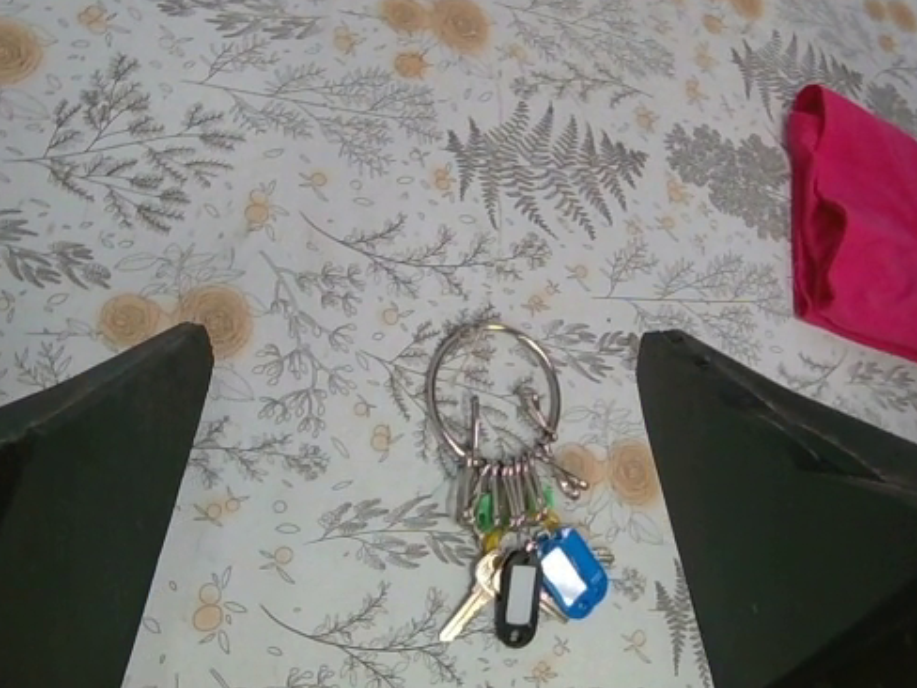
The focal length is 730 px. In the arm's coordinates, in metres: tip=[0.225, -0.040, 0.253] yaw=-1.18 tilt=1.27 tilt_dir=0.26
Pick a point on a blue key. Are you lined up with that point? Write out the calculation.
Blue key: pixel (574, 576)
Where the gripper would land if lowered straight down: (246, 457)
Gap right in the image ≈ 0.177 m
Gap up in the image ≈ -0.058 m
Image right, in the arm's axes = (cos(yaw), sin(yaw)) = (cos(-1.18), sin(-1.18)) = (0.381, -0.925)
Image up, in the arm's axes = (-sin(yaw), cos(yaw)) = (0.925, 0.381)
Move = gap right · image right + gap up · image up = 0.177 · (0.381, -0.925) + (-0.058) · (0.925, 0.381) = (0.014, -0.186) m
Goal = tip + move = (0.225, -0.040) + (0.014, -0.186) = (0.239, -0.226) m
Distance to move = √(0.014² + (-0.186)²) = 0.187 m
Lined up (within 0.02 m)? 0.187 ≥ 0.02, so no
